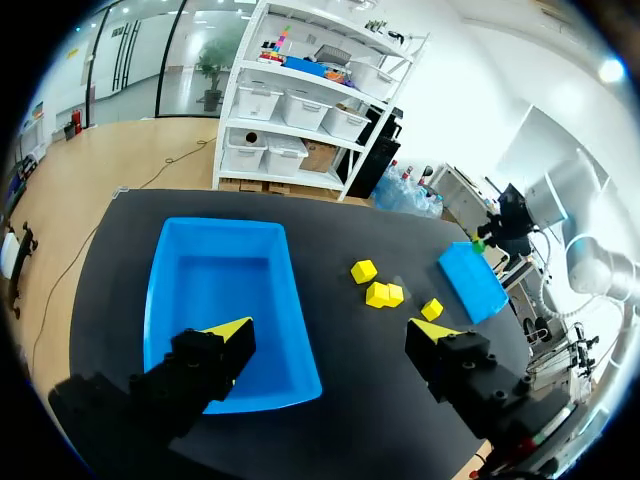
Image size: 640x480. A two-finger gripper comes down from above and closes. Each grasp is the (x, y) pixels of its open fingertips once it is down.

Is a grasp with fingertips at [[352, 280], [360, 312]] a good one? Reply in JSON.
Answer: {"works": false, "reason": "misses"}

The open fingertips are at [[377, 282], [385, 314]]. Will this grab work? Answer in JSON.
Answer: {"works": true}

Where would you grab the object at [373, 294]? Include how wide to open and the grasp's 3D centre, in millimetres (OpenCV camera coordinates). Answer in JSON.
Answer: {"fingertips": [[382, 280], [389, 318]], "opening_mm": 81, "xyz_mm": [102, 98, 367]}

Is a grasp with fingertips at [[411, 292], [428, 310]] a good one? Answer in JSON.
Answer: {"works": false, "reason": "finger_hits_object"}

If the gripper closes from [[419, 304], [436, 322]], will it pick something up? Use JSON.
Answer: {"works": true}

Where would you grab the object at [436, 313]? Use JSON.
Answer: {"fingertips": [[420, 303], [437, 319]]}

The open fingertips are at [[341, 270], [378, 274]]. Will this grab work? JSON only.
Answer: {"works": true}

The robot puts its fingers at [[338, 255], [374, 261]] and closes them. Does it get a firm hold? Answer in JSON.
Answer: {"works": false, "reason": "misses"}

